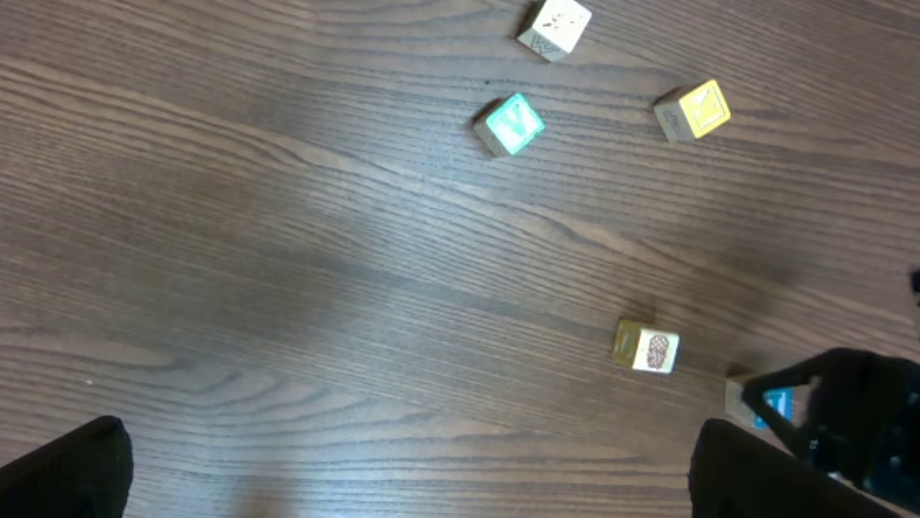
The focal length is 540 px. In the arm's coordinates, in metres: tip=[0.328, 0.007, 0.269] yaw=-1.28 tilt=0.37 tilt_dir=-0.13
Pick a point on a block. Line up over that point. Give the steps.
Block: pixel (553, 28)
Spot straight below the gripper: (338, 260)
Error right in the picture ≈ 0.135 m
Error up in the picture ≈ 0.150 m
Picture right, in the arm's axes = (cos(yaw), sin(yaw)) = (cos(-1.28), sin(-1.28)) = (0.287, -0.958)
Picture up, in the arm's axes = (-sin(yaw), cos(yaw)) = (0.958, 0.287)
Move = error right · picture right + error up · picture up = 0.135 · (0.287, -0.958) + 0.150 · (0.958, 0.287) = (0.182, -0.086) m
Target = tip + move = (0.328, 0.007) + (0.182, -0.086) = (0.510, -0.079) m
Length of the move = √(0.182² + (-0.086)²) = 0.201 m
Lined up before moving (within 0.02 m)? 0.201 ≥ 0.02, so no
